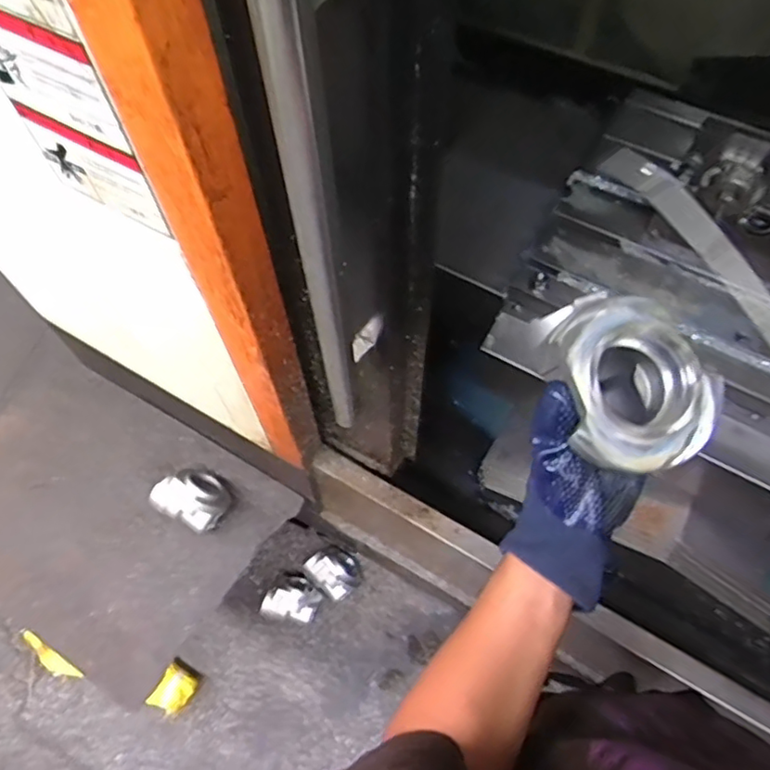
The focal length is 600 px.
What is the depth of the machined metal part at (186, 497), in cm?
110.9
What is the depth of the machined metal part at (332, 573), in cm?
138.0
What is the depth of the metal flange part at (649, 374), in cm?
39.3
